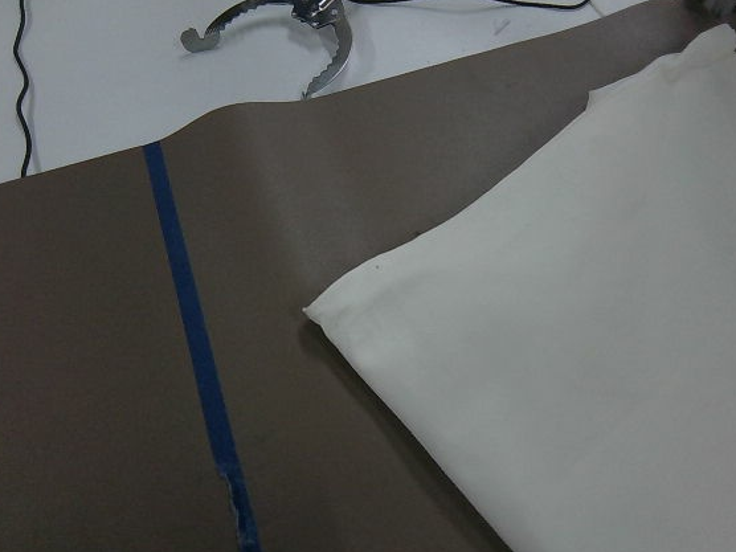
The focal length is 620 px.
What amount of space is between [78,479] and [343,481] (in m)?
0.112

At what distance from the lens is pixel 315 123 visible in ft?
1.207

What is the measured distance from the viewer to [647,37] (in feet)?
1.308

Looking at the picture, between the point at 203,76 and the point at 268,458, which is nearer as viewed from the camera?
the point at 268,458

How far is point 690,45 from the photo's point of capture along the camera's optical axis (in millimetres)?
369

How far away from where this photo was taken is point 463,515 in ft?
0.820

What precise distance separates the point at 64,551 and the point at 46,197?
0.190 metres

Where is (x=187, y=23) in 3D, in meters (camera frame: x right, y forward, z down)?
(-0.172, 0.591, -0.241)

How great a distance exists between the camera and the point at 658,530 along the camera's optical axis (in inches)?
9.45

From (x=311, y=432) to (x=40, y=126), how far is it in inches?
16.06

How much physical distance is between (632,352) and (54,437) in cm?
26.2

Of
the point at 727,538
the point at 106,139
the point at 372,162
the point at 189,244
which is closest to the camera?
the point at 727,538

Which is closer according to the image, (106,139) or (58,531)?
(58,531)

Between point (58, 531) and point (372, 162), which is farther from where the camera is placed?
point (372, 162)

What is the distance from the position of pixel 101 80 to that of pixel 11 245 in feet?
0.915

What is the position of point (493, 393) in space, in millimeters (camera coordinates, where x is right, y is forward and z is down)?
(56, 275, 53)

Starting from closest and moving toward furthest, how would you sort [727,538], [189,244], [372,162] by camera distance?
1. [727,538]
2. [189,244]
3. [372,162]

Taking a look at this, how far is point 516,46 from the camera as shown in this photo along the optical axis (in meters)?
0.399

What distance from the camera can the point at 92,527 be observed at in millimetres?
254

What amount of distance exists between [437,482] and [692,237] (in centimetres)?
18.3

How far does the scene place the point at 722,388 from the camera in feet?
0.886

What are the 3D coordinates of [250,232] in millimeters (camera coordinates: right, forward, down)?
(-62, 328, -23)

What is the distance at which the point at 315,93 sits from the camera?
1.724ft
